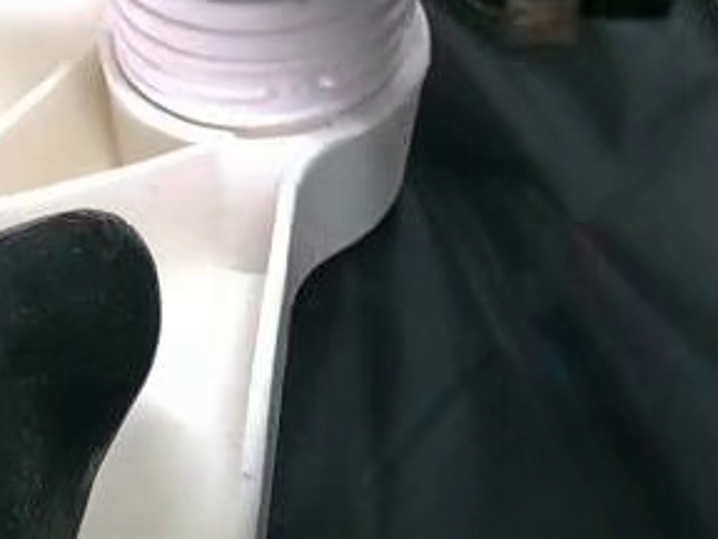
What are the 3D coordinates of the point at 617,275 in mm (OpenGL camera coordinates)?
(60, -1, -236)

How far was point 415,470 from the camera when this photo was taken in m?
0.20

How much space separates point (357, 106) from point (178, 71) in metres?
0.03

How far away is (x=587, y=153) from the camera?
258 mm

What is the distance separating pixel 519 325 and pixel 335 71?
8.2cm

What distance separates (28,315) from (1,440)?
12 millimetres

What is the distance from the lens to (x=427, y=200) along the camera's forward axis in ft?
0.81

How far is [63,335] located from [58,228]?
14 mm

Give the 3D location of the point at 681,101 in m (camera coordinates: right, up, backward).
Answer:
(0.087, 0.045, -0.268)

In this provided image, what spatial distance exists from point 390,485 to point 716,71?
15.1 centimetres

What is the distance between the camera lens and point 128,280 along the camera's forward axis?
0.10 metres

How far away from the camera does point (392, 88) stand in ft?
0.62

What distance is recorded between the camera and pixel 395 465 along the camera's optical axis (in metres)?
0.20

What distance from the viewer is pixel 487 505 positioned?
0.655 ft

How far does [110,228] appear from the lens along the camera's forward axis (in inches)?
3.86

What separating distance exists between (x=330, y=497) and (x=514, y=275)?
0.226 ft

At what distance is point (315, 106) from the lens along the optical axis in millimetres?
174

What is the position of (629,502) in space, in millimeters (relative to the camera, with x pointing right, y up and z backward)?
(53, -45, -201)
